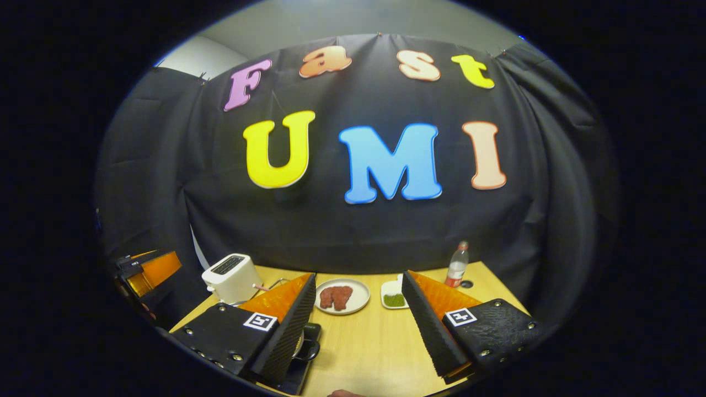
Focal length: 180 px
Q1. I'm wondering how far point (226, 145) is from point (370, 318).
A: 22.6 inches
B: 35.7 inches
A1. B: 35.7 inches

Q2. So how far away from us is point (370, 318) in this picture?
A: 63.1 inches
B: 15.6 inches
C: 24.9 inches
D: 39.6 inches
A2. B: 15.6 inches

Q3. what is distance of point (226, 145) to the camera
A: 35.6 inches
B: 22.9 inches
C: 86.0 inches
D: 55.3 inches
A3. B: 22.9 inches

Q4. Out of point (362, 275) and point (426, 111), which one is the farther away?
A: point (362, 275)
B: point (426, 111)
A4. A: point (362, 275)

Q5. which one closer to camera, point (332, 116) or point (302, 217)?
A: point (332, 116)
B: point (302, 217)
A5. A: point (332, 116)

